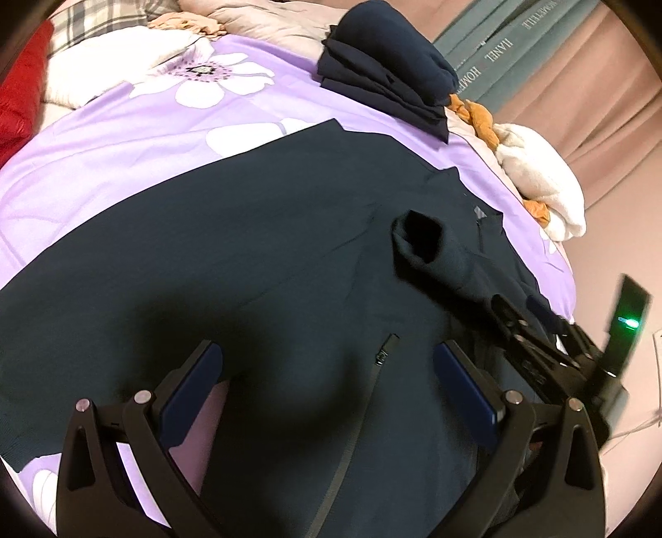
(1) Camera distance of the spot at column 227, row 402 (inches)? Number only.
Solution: 5.1
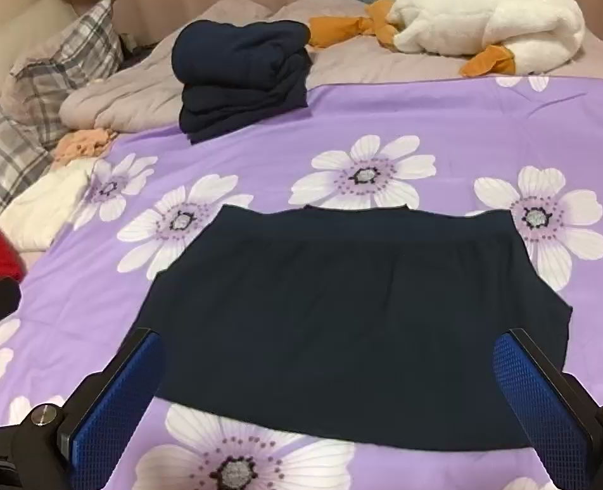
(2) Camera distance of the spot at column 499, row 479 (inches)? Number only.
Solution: 11.7
